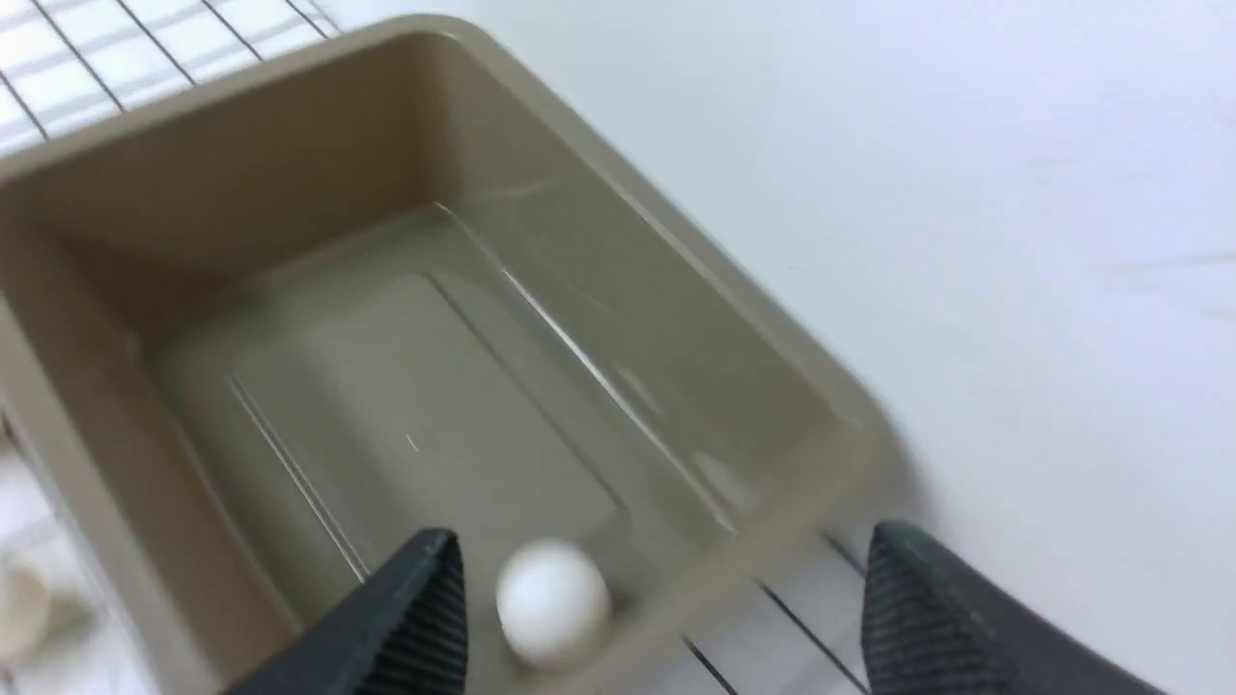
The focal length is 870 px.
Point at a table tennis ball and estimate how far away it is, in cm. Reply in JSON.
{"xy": [551, 582], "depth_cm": 31.5}
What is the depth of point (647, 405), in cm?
39.3
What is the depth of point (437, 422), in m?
0.385
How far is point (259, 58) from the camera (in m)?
0.528
